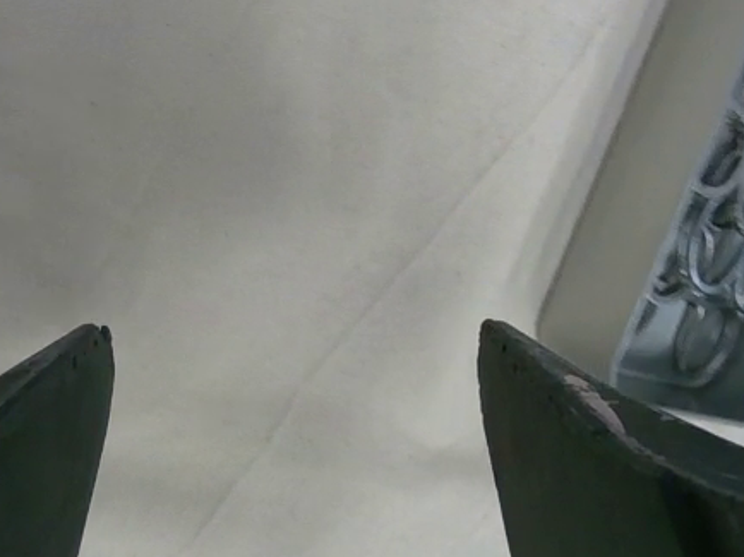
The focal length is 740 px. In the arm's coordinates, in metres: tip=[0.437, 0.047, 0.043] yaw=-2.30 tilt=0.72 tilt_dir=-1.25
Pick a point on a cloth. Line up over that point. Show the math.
Cloth: at (14, 84)
Spot straight below the gripper: (249, 299)
Offset right in the picture ~ -0.045 m
Offset up in the picture ~ 0.051 m
Picture right, in the arm's axes = (cos(yaw), sin(yaw)) = (cos(-2.30), sin(-2.30)) = (-0.666, -0.746)
Picture up, in the arm's axes = (-sin(yaw), cos(yaw)) = (0.746, -0.666)
Move = offset right * picture right + offset up * picture up = -0.045 * (-0.666, -0.746) + 0.051 * (0.746, -0.666) = (0.068, 0.000) m
New position = tip + move = (0.437, 0.047) + (0.068, 0.000) = (0.505, 0.047) m
Distance to move = sqrt(0.068**2 + 0.000**2) = 0.068 m
Lined up to begin with (within 0.02 m)? 0.068 >= 0.02, so no
